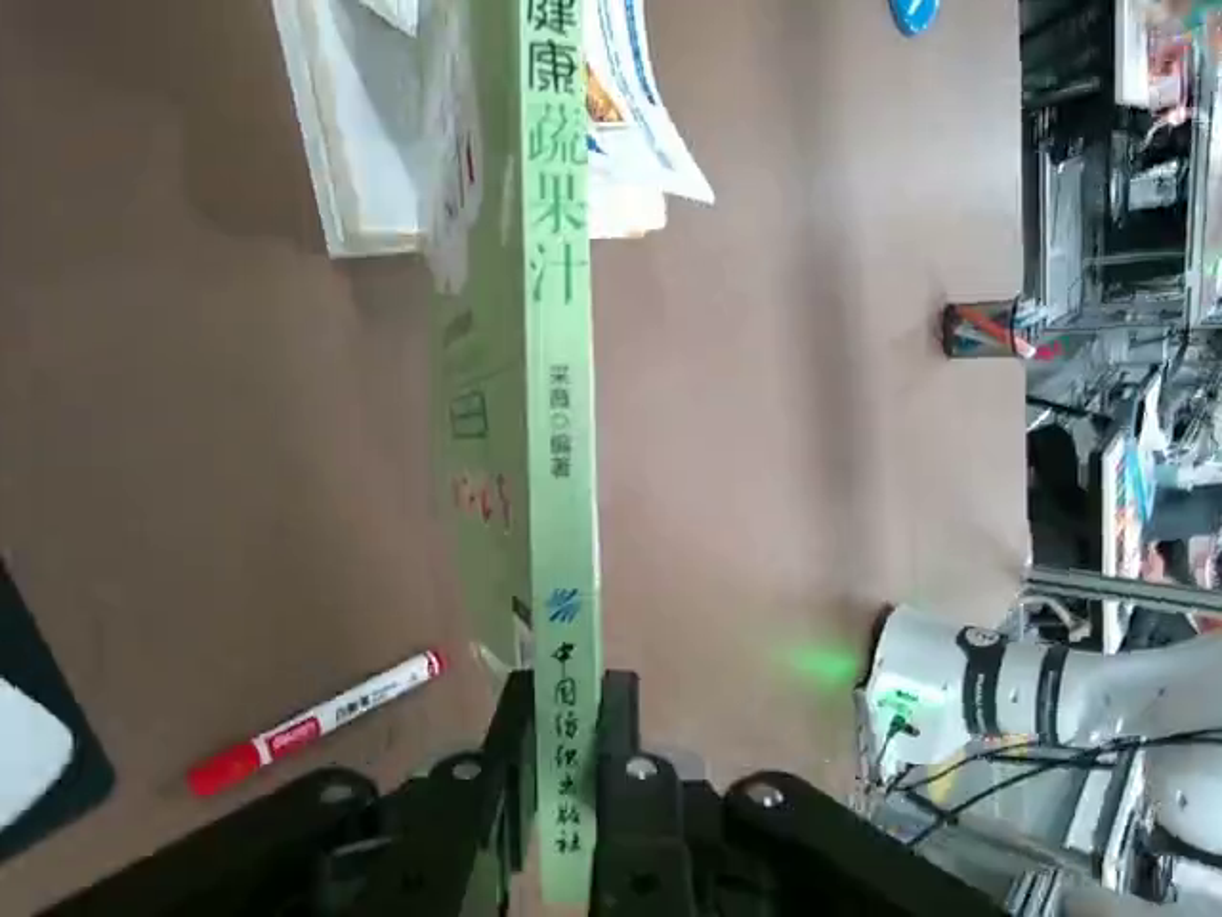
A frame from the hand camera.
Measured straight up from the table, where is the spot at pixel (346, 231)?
Its height is 0.9 in.
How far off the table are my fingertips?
I'd estimate 11.0 in.
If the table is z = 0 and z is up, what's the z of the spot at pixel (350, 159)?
It's 1.6 in up.
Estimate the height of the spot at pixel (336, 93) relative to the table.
Its height is 1.6 in.
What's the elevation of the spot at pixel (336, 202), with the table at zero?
Its height is 0.7 in.
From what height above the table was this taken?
The camera is at 15.3 in.
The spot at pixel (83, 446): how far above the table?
It's 0.0 in up.
